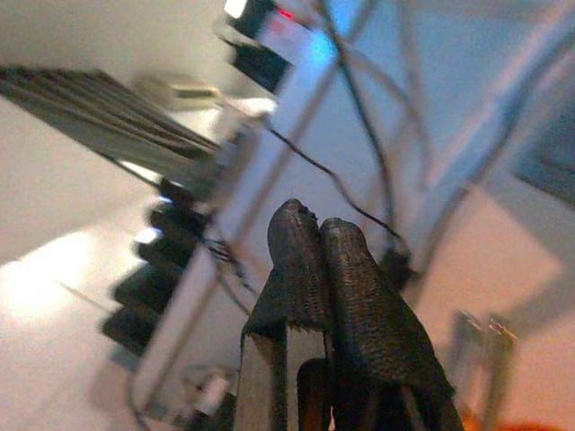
- Which object has the greater depth, the spot at pixel column 225, row 224 or the spot at pixel column 11, row 337?
= spot at pixel column 11, row 337
- Which object has the greater depth, the spot at pixel column 349, row 208 or the spot at pixel column 484, row 186?
= spot at pixel column 349, row 208
- Which object has the greater depth, the spot at pixel column 478, row 174 or the spot at pixel column 163, row 216?
= spot at pixel column 163, row 216
- Please tell me the depth of the spot at pixel column 333, row 38 as seen from the camera. Give it in cm. Number only.
= 32.5
- Estimate the distance that separates the spot at pixel column 163, row 216 and the spot at pixel column 484, row 186. Give it in cm. Number only.
= 41.9
